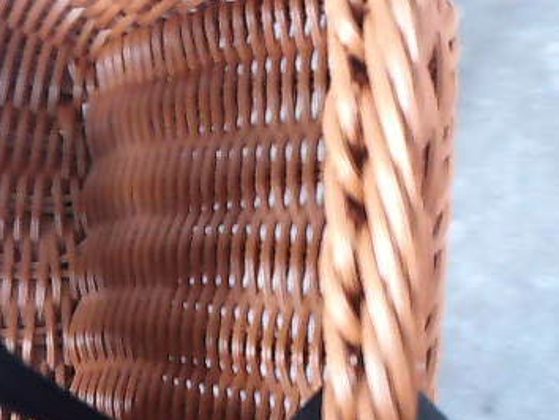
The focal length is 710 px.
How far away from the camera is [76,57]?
0.269 m

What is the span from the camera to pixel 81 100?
0.901 ft

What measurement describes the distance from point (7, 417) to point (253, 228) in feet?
0.345

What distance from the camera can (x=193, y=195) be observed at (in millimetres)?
233

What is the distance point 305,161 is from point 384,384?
119 mm

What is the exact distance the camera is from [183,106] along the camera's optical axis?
0.244 m

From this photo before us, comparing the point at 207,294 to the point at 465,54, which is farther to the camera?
the point at 465,54

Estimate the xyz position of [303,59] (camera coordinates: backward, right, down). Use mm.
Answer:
(-217, 8, -45)

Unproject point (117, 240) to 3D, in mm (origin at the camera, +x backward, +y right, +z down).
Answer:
(-252, -54, 11)

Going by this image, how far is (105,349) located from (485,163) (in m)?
0.189

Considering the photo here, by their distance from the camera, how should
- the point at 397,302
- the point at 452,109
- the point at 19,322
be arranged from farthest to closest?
the point at 19,322
the point at 452,109
the point at 397,302

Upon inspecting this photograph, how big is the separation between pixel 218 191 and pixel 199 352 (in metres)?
0.050

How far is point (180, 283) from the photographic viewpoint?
0.747 ft

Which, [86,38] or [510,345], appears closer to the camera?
[86,38]

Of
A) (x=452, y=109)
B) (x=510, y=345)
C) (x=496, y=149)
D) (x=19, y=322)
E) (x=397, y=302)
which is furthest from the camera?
(x=496, y=149)

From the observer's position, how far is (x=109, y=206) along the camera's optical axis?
10.17 inches

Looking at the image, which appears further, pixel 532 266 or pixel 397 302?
pixel 532 266

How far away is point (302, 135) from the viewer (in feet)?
0.692

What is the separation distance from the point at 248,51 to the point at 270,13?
13mm

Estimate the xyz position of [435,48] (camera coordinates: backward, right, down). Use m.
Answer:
(-0.127, 0.028, -0.029)

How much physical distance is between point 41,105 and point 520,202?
0.200m

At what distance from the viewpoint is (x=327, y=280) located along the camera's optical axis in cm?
10.1

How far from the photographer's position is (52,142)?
265 mm
